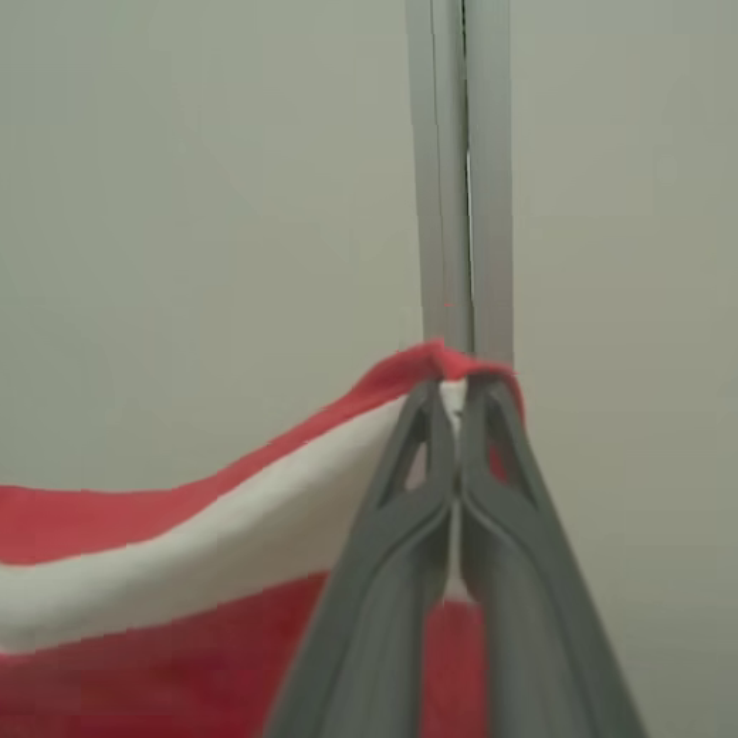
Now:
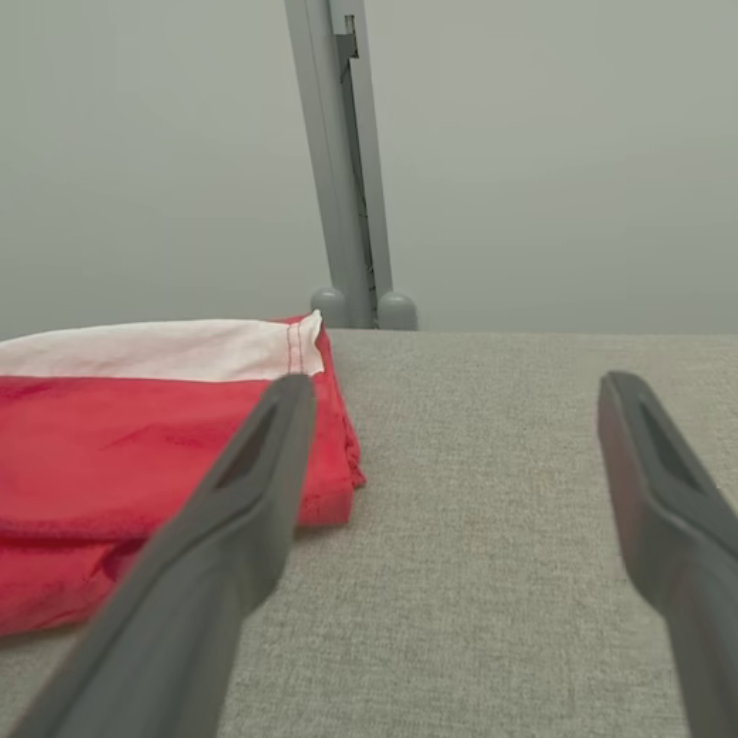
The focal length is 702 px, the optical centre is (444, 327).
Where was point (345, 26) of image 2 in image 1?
[503, 412]
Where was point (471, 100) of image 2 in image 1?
[647, 507]
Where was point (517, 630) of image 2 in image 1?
out of view
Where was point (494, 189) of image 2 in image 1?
[669, 606]
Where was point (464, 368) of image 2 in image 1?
out of view
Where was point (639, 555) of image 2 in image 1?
on the gripper
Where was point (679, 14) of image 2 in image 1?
out of view
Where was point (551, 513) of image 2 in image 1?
out of view
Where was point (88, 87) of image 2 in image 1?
[223, 434]
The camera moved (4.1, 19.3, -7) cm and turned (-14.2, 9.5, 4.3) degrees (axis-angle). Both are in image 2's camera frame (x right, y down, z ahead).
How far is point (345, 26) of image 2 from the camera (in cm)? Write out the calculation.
Match in image 1: (503, 412)
Lens distortion: small
Corrected for the turn = (503, 412) rotated by (14.2, -9.5, -4.3) degrees = (385, 237)
Parallax in y = 237 - 26 = 211 px
Pixels from centre = 237 - 327 = -90 px
Depth = (focal length · move down - pixels from centre · move ahead) / parallax = (702 · 19.3 - (-90) · (-7)) / 211 = (13548.6 - 630) / 211 = 12918.6 / 211 = 61.2 cm
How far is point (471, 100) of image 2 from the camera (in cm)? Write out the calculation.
Match in image 1: (647, 507)
Lens distortion: small
Corrected for the turn = (647, 507) rotated by (14.2, -9.5, -4.3) degrees = (527, 316)
Parallax in y = 316 - 100 = 216 px
Pixels from centre = 316 - 327 = -11 px
Depth = (focal length · move down - pixels from centre · move ahead) / parallax = (702 · 19.3 - (-11) · (-7)) / 216 = (13548.6 - 77) / 216 = 13471.6 / 216 = 62.4 cm
